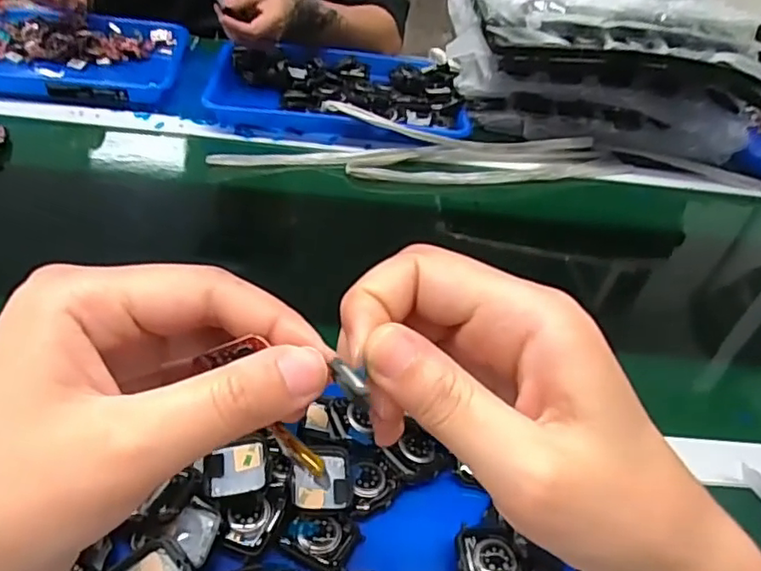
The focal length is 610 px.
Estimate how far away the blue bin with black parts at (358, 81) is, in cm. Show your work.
Edges: (202, 97), (471, 122)
Physical span ≈ 35.7 cm
Span in pixels = √((471 - 202)² + (122 - 97)²) = 270 px
Depth = focal length · physical span / span in pixels = 610 · 35.7 / 270 = 80.7 cm
